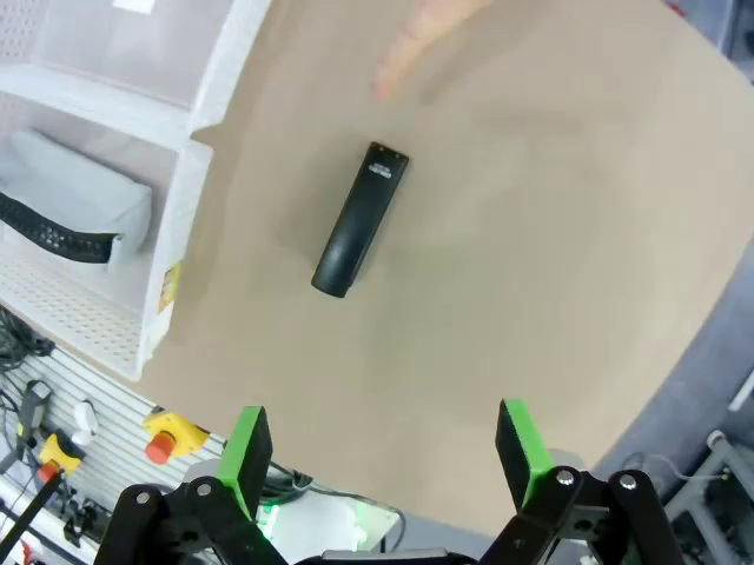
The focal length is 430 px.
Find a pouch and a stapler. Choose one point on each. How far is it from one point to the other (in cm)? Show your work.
Pouch: pixel (71, 200), depth ≈ 31.2 cm
Stapler: pixel (359, 220), depth ≈ 29.6 cm
Offset across the image ≈ 26.9 cm
Depth offset = 31.2 − 29.6 = 1.6 cm
Total distance = √(offset across the image² + depth offset²) = √(26.9² + 1.6²) = 26.9 cm
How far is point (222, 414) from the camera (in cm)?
42.7
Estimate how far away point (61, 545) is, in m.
0.67
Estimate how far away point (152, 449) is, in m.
0.51
